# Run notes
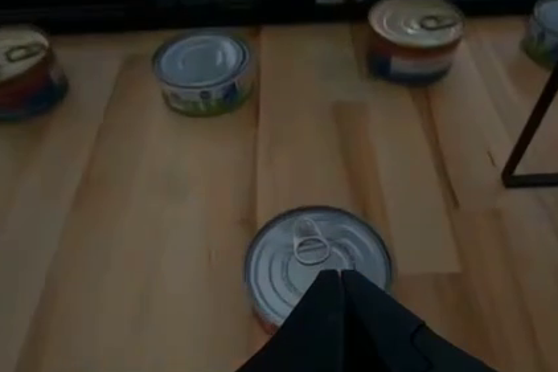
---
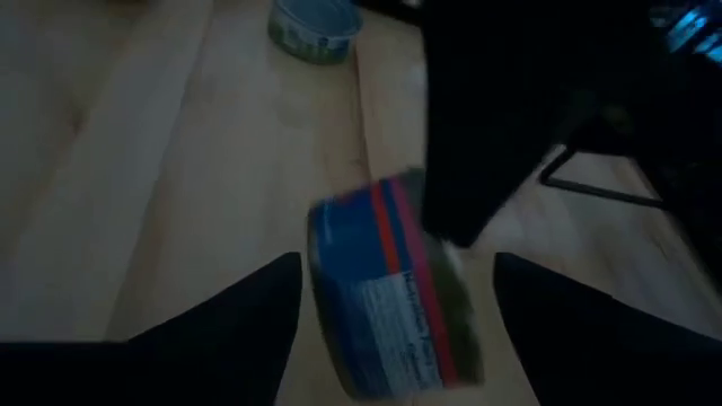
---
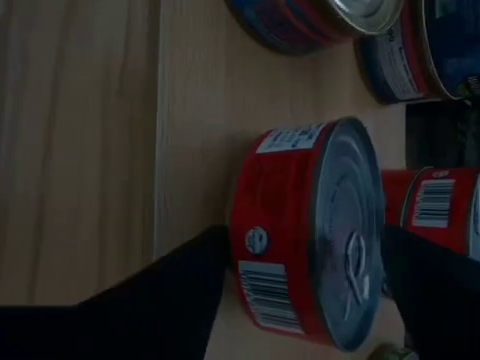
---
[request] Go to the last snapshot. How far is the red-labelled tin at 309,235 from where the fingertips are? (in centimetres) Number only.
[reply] 1.3
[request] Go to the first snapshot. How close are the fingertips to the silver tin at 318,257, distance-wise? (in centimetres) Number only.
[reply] 13.7
